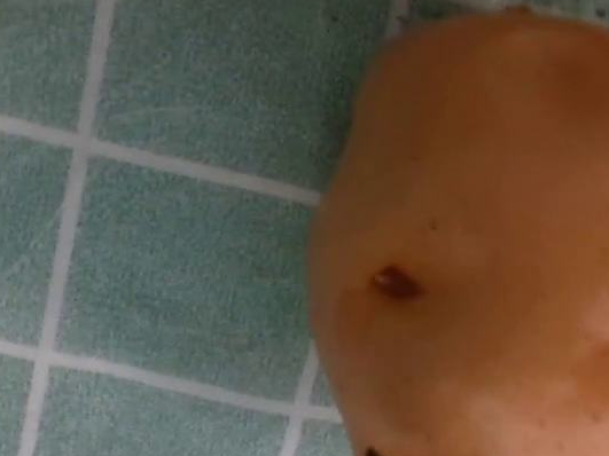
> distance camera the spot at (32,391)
Approx. 187 mm
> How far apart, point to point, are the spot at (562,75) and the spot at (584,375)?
Approx. 41 mm
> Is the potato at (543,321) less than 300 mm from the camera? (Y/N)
Y
